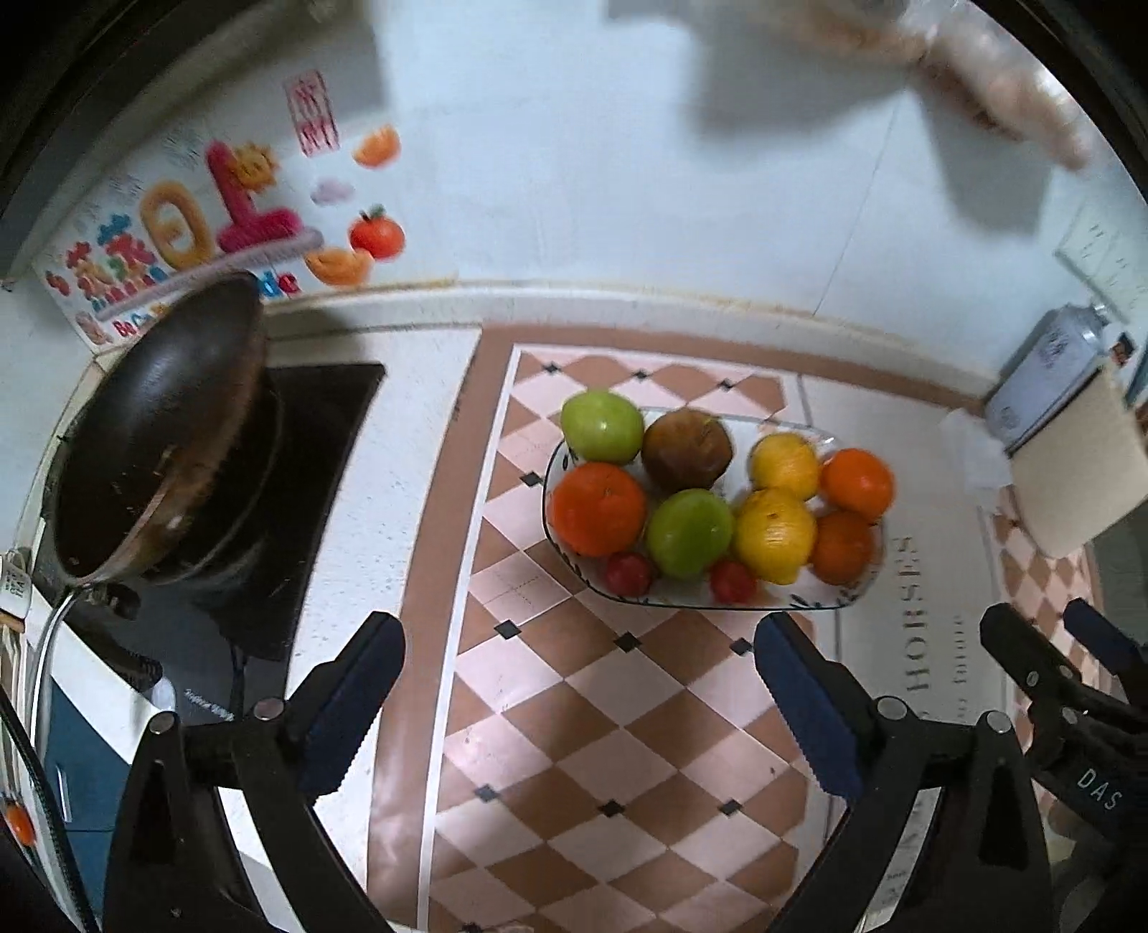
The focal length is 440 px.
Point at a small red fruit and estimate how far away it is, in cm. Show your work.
Position in the image: (628, 571)
Edges: (604, 574), (654, 574)
Span in pixels = 654 − 604 = 50 px
Real span ≈ 3.2 cm
Distance = focal length × real span / span in pixels = 440 × 3.2 / 50 = 28.2 cm
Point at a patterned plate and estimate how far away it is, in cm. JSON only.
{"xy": [807, 594], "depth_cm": 28.4}
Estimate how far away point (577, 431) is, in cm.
29.9
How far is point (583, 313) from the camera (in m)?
0.415
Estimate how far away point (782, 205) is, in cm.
28.6
